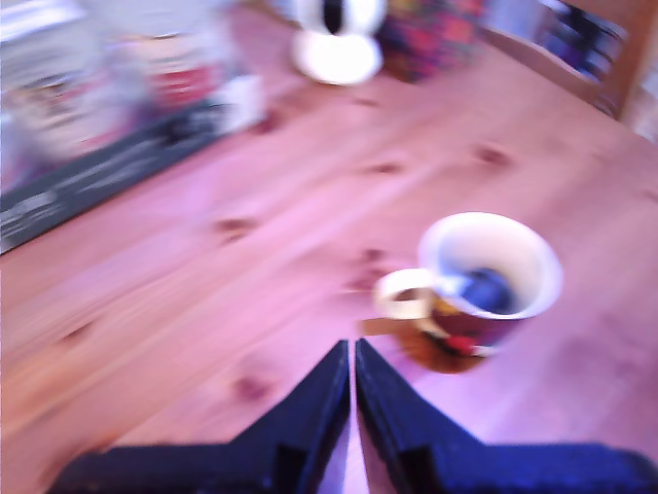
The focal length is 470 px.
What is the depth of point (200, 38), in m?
0.39
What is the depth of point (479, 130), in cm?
49.1
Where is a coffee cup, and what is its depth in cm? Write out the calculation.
Location: (487, 275)
Edges: (427, 332), (528, 227)
Size in pixels = sqrt((528 - 427)**2 + (332 - 227)**2) = 146 px
Real size ~ 10.0 cm
Distance = focal length * real size / size in pixels = 470 * 10.0 / 146 = 32.2 cm
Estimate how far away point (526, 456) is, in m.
0.06
